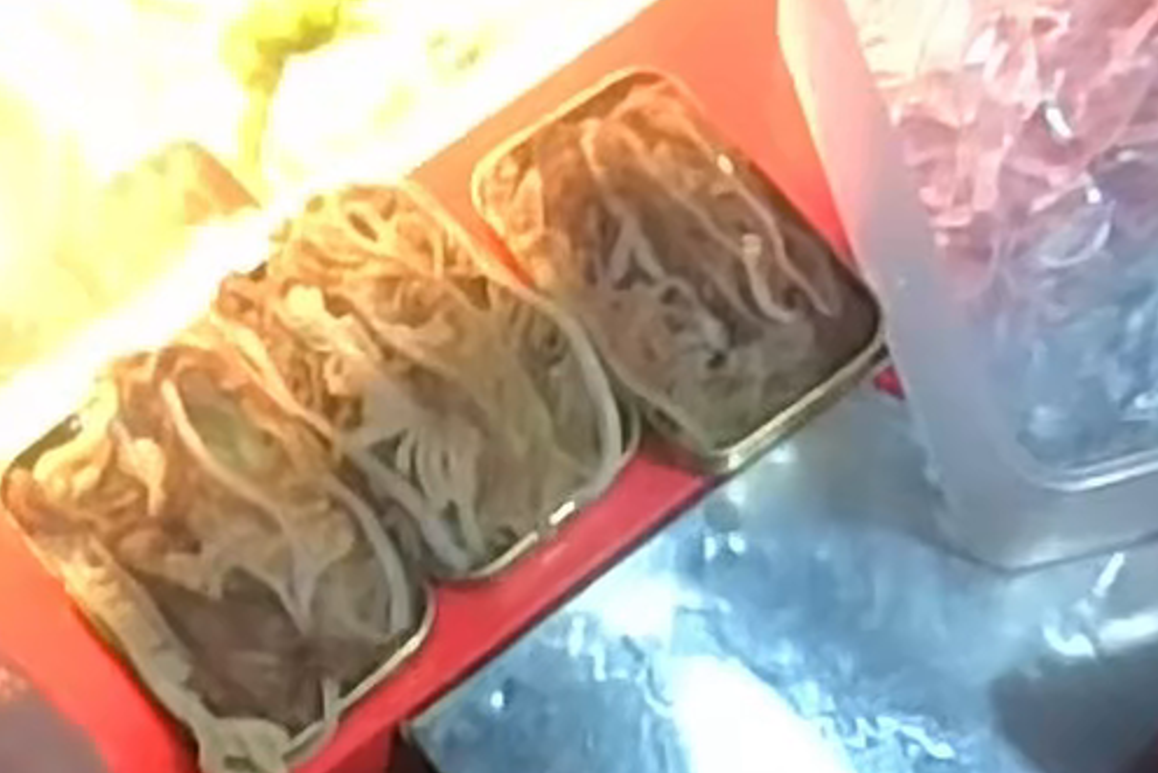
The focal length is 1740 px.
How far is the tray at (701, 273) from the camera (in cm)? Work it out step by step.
Edge pixels: (553, 112), (802, 423)
Actual span ≈ 17.0 cm
Span in pixels = √((802 − 553)² + (423 − 112)²) = 398 px
Distance from the camera = focal length × actual span ÷ span in pixels = 1740 × 17.0 ÷ 398 = 74.3 cm
